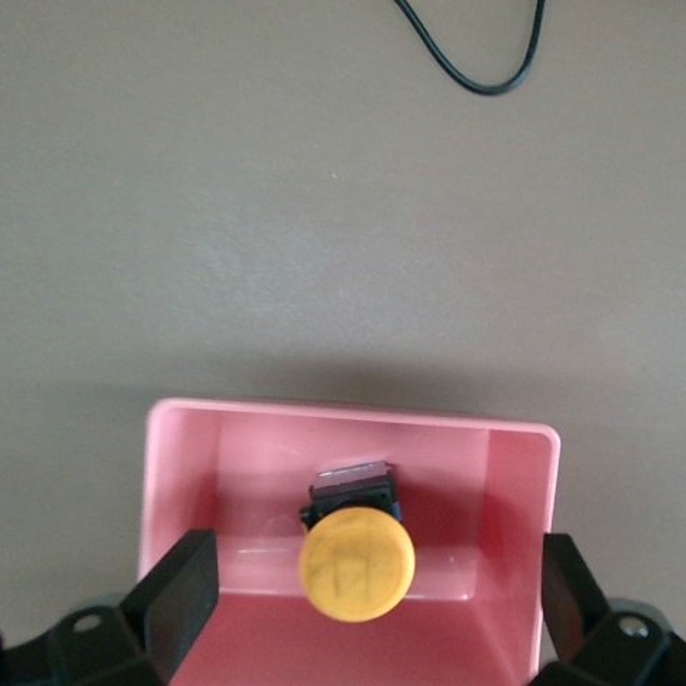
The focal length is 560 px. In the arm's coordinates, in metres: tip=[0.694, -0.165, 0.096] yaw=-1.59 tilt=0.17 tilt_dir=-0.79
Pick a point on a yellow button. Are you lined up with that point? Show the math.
Yellow button: at (358, 550)
Where the gripper would land: (380, 521)
Offset right in the image ≈ -0.008 m
Offset up in the image ≈ -0.008 m
Image right, in the arm's axes = (cos(yaw), sin(yaw)) = (cos(-1.59), sin(-1.59)) = (-0.019, -1.000)
Image up, in the arm's axes = (-sin(yaw), cos(yaw)) = (1.000, -0.019)
Move = offset right × image right + offset up × image up = -0.008 × (-0.019, -1.000) + (-0.008) × (1.000, -0.019) = (-0.008, 0.008) m
New position = tip + move = (0.694, -0.165) + (-0.008, 0.008) = (0.686, -0.157) m
Length of the move = √((-0.008)² + 0.008²) = 0.011 m
Lined up (within 0.02 m)? 0.011 < 0.02, so yes
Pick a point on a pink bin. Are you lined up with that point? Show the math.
Pink bin: at (232, 468)
Where the gripper would land: (380, 521)
Offset right in the image ≈ -0.064 m
Offset up in the image ≈ 0.005 m
Image right, in the arm's axes = (cos(yaw), sin(yaw)) = (cos(-1.59), sin(-1.59)) = (-0.019, -1.000)
Image up, in the arm's axes = (-sin(yaw), cos(yaw)) = (1.000, -0.019)
Move = offset right × image right + offset up × image up = -0.064 × (-0.019, -1.000) + 0.005 × (1.000, -0.019) = (0.006, 0.064) m
New position = tip + move = (0.694, -0.165) + (0.006, 0.064) = (0.700, -0.101) m
Length of the move = √(0.006² + 0.064²) = 0.064 m
Lined up (within 0.02 m)? 0.064 ≥ 0.02, so no
